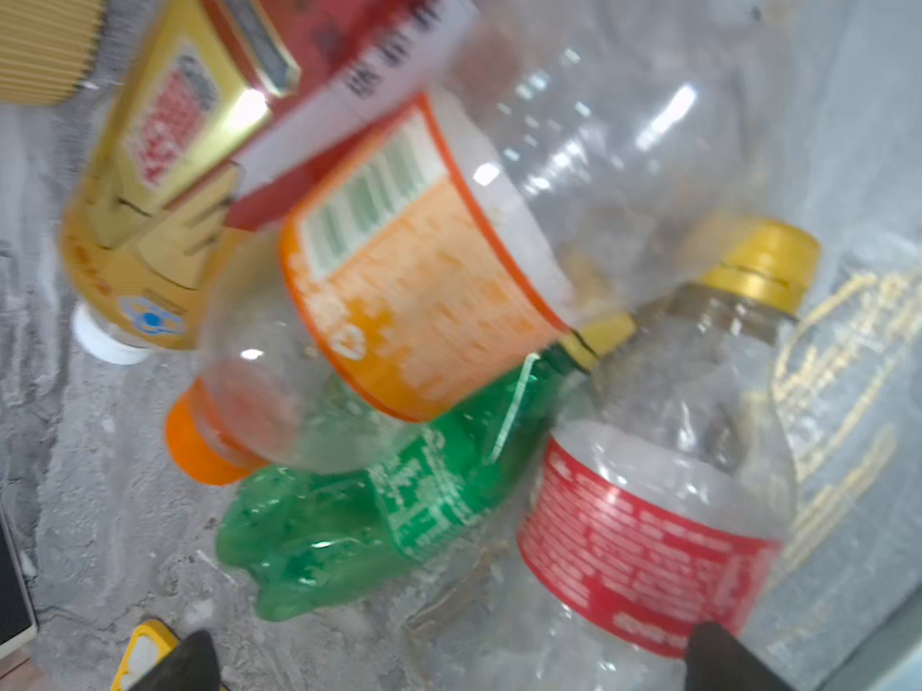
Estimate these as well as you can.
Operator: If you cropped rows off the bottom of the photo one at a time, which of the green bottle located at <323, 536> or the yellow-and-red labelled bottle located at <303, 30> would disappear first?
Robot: The green bottle
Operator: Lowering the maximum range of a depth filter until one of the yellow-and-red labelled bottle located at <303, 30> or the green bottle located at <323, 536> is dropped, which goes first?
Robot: The green bottle
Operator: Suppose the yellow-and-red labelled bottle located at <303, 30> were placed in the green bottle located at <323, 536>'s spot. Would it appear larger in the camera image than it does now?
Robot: No
